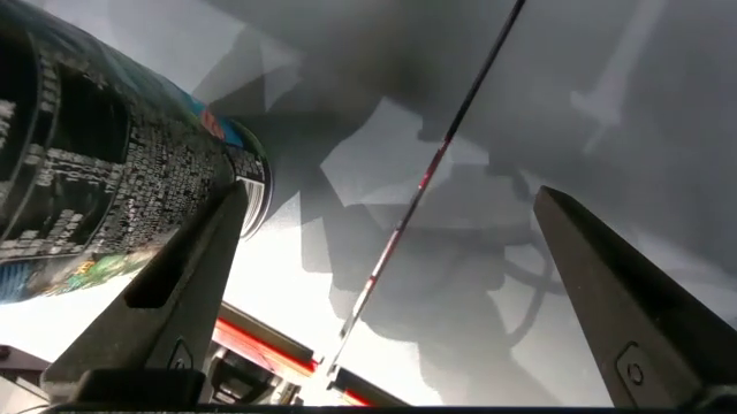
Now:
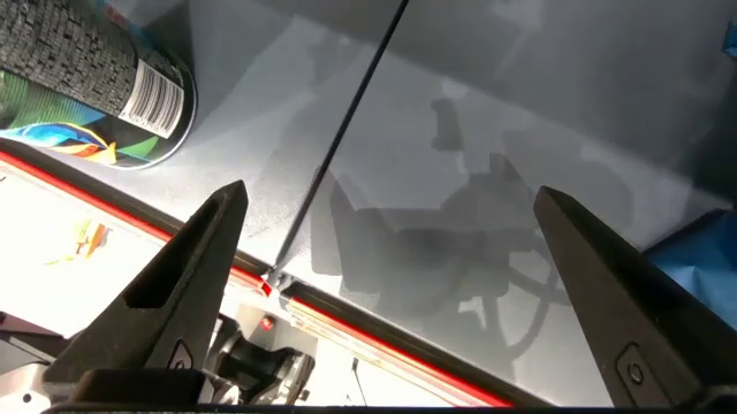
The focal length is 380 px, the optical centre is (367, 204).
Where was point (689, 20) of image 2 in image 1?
out of view
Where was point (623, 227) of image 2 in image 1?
hidden
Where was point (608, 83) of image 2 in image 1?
[690, 185]
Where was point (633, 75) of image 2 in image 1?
[717, 178]
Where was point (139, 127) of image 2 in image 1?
hidden
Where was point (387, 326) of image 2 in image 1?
out of view
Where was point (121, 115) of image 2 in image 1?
hidden
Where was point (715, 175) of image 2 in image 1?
out of view
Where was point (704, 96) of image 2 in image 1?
out of view
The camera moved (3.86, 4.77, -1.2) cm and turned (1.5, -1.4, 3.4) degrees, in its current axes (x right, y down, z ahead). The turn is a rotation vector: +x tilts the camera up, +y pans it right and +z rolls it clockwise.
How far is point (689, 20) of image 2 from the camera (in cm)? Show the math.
Same point in image 1: out of view, so can't triangulate
Depth by eye: about 19.5 cm
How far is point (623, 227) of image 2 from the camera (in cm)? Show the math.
Same point in image 1: hidden, so can't triangulate
Depth by eye: about 18.3 cm
